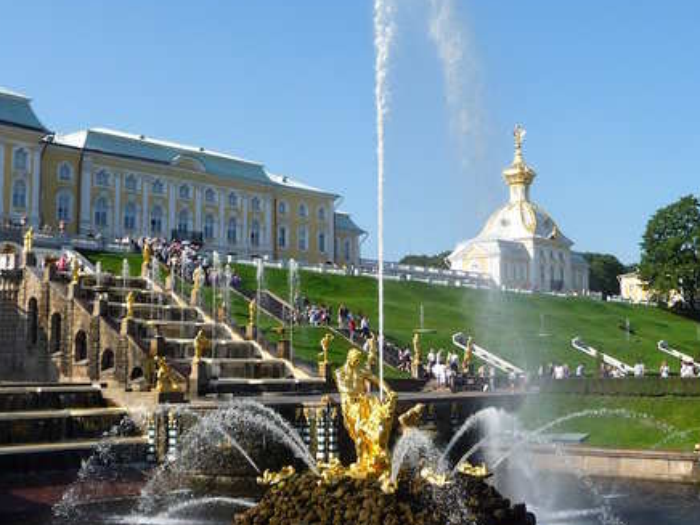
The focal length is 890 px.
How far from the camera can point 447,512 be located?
14.6 metres

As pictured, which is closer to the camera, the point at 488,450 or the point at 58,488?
the point at 58,488

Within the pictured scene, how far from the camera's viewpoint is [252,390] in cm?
3065

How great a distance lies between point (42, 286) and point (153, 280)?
21.3ft

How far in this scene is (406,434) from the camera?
54.5ft

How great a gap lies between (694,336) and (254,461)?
5436 centimetres

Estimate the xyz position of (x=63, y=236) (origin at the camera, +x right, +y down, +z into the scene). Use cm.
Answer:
(-1866, -167, 5818)

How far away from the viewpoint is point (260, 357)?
35655mm

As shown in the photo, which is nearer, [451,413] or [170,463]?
[170,463]

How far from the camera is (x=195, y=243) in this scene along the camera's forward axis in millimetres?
77395

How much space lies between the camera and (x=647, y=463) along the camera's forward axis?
2474 cm

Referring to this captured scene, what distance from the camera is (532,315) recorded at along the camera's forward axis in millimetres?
66351

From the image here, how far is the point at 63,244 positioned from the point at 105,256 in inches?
102

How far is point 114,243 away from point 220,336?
2559cm

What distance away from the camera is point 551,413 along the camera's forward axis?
33.9 metres

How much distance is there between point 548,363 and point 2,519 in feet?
117

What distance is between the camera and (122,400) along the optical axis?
26.5 meters

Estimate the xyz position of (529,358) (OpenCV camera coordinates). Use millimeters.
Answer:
(10374, 5582, 51680)

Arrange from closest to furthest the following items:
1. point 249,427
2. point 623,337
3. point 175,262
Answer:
point 249,427
point 175,262
point 623,337

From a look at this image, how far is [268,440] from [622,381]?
16935 mm

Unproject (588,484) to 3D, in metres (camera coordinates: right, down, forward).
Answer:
(6.39, 5.93, 23.93)

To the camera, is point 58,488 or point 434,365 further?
point 434,365

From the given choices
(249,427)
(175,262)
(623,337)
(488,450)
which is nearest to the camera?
(249,427)
